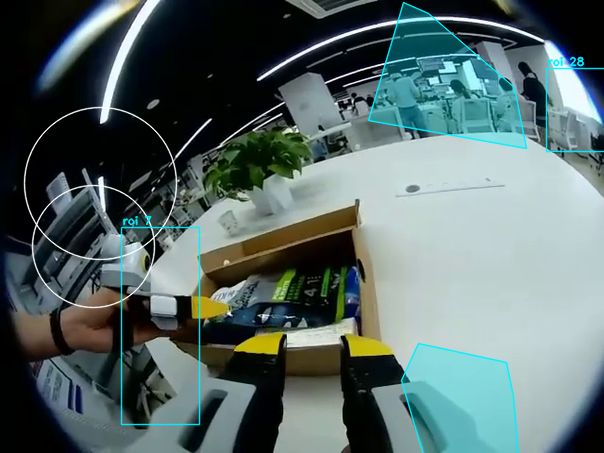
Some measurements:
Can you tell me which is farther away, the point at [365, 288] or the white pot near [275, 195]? white pot near [275, 195]
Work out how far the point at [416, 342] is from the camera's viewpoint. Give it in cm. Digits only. 18.2
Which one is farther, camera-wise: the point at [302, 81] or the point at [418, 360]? point at [302, 81]
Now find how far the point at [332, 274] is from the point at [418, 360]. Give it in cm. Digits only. 15.4
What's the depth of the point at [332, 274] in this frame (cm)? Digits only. 25.9
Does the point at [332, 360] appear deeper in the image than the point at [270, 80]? No
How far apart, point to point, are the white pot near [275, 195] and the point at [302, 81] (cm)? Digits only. 543.9
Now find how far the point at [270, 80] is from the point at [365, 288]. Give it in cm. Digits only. 559.6
